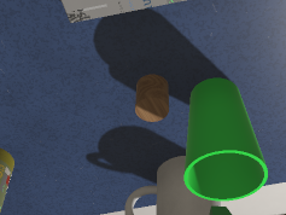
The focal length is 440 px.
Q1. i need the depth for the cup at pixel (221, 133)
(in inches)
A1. 14.4 inches

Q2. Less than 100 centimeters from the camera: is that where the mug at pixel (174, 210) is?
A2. yep

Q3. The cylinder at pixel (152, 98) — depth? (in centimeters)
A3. 40.6 centimeters

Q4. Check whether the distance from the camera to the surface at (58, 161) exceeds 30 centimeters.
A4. yep

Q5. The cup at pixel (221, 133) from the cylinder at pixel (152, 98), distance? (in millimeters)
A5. 74 millimeters

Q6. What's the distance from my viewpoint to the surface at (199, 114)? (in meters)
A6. 0.398 meters

